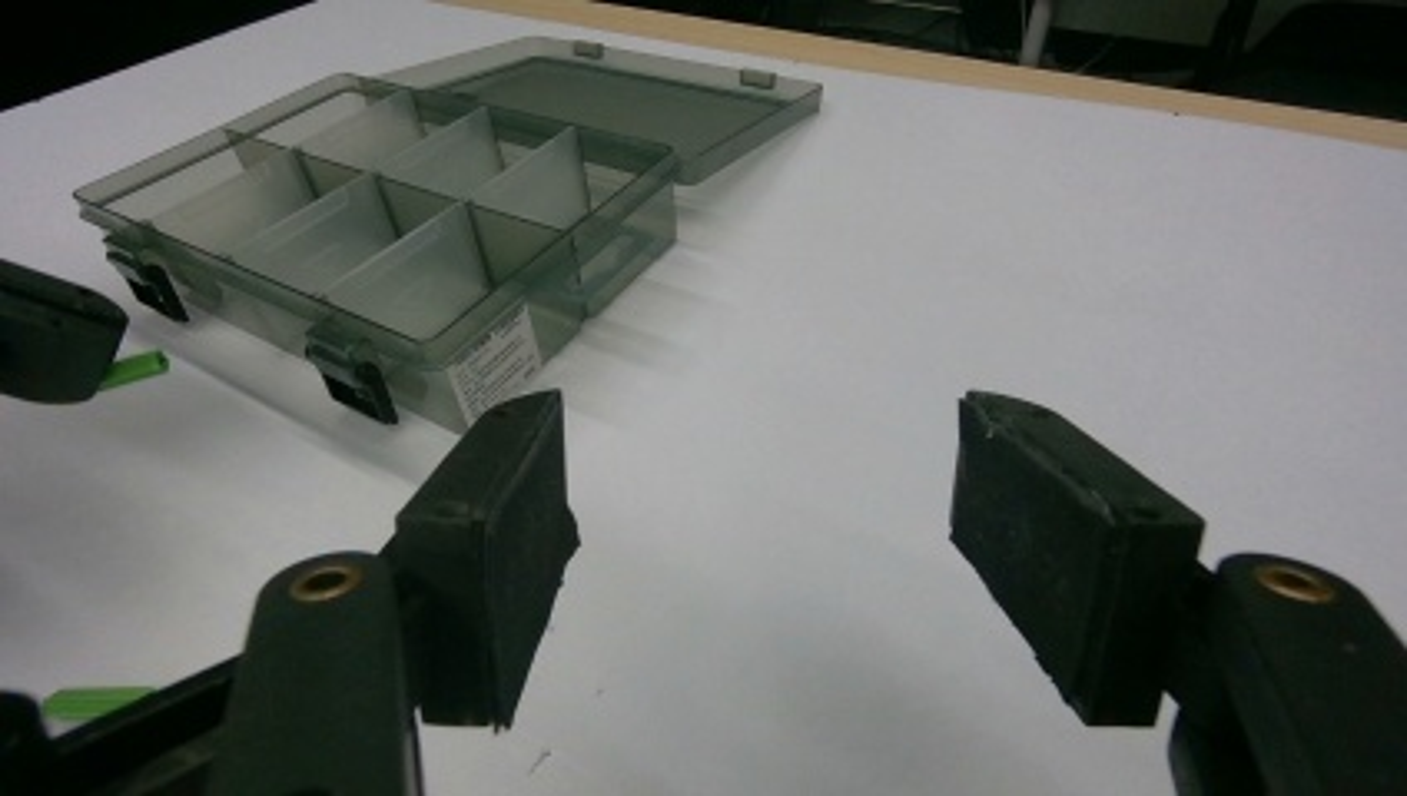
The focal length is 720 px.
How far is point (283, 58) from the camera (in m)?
0.481
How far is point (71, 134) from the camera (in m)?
0.411
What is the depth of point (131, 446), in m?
0.236
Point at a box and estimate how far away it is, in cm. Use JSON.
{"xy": [482, 200], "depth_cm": 26.0}
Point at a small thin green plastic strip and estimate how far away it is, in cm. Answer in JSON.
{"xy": [144, 366], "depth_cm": 19.1}
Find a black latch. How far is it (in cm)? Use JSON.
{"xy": [353, 379], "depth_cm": 21.7}
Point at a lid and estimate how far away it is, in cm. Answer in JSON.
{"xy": [705, 107], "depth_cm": 38.5}
